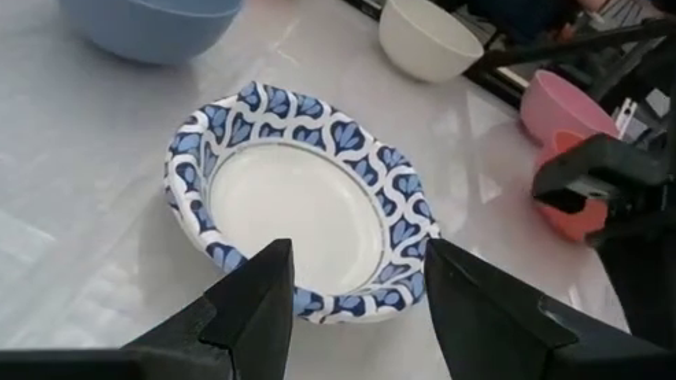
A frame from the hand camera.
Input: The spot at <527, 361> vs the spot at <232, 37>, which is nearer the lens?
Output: spot at <527, 361>
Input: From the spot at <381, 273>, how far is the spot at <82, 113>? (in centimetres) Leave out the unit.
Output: 23.0
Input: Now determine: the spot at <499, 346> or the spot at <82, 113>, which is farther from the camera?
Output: spot at <82, 113>
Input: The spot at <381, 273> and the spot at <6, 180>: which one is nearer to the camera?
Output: spot at <6, 180>
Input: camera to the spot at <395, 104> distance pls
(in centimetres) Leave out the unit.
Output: 55.6
